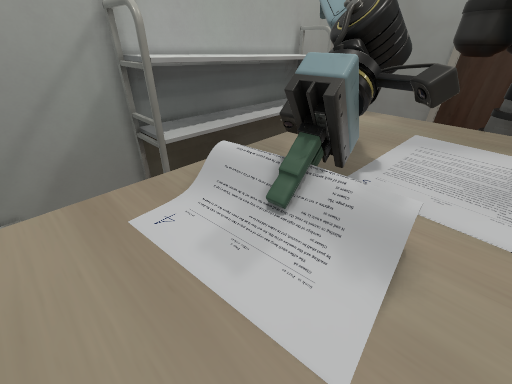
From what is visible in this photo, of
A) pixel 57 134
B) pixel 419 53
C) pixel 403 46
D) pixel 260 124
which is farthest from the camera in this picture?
pixel 419 53

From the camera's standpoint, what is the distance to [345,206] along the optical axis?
0.20 m

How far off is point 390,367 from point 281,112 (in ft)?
0.73

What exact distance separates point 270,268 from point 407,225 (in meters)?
0.10

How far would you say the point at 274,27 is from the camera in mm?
1353

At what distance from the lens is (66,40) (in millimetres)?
757

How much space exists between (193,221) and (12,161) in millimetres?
908

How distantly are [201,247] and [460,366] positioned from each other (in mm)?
177

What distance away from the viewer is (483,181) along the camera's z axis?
0.31 m

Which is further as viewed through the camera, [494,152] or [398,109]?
[398,109]

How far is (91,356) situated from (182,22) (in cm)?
118.3

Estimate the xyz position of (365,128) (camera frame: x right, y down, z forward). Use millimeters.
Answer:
(235, -136, 516)

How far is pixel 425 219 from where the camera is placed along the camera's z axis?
0.24 m

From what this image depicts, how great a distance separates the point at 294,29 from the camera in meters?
1.47

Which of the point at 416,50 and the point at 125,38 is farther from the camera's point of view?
the point at 416,50

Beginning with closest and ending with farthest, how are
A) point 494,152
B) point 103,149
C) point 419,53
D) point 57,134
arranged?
point 494,152 → point 57,134 → point 103,149 → point 419,53

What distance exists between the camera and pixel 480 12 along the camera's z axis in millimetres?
625

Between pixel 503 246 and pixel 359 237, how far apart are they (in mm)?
140

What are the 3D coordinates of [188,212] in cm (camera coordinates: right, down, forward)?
(-6.8, 2.1, 24.1)

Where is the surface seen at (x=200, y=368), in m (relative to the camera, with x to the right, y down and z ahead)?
(-0.029, 0.092, 0.126)

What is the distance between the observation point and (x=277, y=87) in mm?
1556

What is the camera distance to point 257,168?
0.25 meters

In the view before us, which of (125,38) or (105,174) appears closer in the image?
(125,38)
